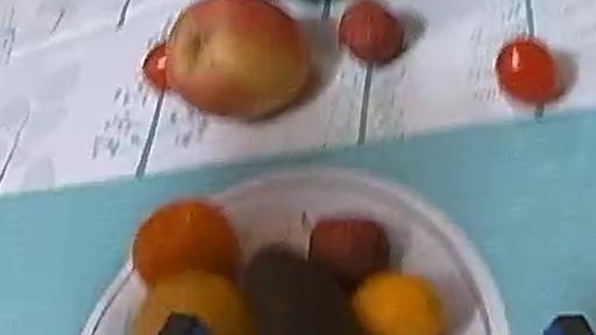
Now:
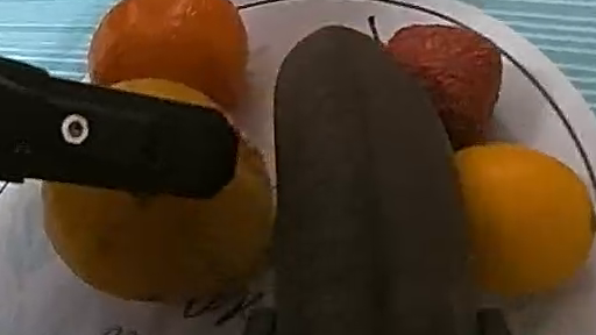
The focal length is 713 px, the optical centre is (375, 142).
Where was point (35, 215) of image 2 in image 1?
out of view
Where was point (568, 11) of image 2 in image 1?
[438, 167]
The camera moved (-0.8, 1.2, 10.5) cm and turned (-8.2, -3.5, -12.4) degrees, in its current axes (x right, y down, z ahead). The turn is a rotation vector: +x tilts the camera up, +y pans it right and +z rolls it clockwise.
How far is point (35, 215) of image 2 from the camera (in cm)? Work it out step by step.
Same point in image 1: out of view, so can't triangulate
Depth by eye ≈ 20.8 cm
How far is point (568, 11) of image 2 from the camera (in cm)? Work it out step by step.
Same point in image 1: (438, 167)
Lens distortion: too large to triangulate
Depth by eye ≈ 19.1 cm
